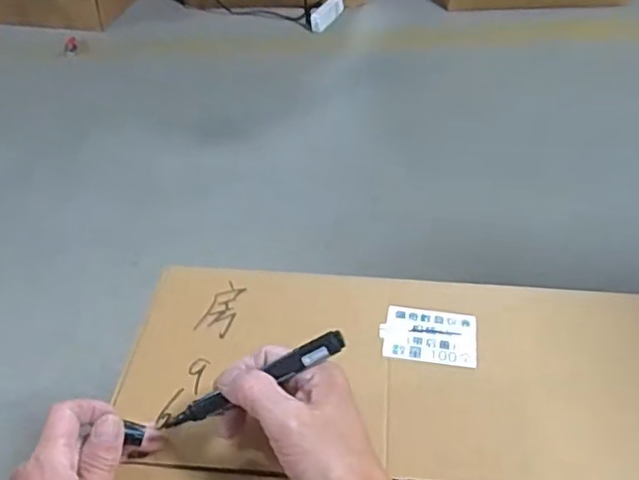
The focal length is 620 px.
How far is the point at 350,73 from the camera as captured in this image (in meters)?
1.701

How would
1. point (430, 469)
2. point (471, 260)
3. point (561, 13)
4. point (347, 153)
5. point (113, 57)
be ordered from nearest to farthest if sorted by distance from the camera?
point (430, 469), point (471, 260), point (347, 153), point (113, 57), point (561, 13)

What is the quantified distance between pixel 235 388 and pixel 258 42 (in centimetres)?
164.1

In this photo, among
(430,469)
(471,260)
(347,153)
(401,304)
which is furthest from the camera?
(347,153)

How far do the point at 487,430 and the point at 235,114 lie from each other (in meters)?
1.253

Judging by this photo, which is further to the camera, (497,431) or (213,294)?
(213,294)

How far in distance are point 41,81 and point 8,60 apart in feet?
0.600

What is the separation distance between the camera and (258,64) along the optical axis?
5.850 feet

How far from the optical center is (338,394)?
0.405 m

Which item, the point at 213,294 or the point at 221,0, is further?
the point at 221,0

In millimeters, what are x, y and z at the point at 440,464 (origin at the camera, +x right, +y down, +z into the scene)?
(89, 166, 459)

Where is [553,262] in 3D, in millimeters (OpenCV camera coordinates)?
(448, 43, 1191)

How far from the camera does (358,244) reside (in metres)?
1.226

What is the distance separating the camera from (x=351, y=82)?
1.653m

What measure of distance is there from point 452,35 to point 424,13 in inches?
4.63

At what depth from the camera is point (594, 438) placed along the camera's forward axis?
0.480 m

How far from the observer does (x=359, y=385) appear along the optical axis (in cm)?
51.2

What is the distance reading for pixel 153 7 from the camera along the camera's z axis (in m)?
2.024

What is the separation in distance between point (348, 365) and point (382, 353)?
34 mm

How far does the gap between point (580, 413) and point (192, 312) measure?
34.1 cm

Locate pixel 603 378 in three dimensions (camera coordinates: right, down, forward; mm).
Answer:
(241, 117, 527)

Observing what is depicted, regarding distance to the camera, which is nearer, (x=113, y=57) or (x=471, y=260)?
(x=471, y=260)

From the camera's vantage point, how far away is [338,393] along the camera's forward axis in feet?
1.331
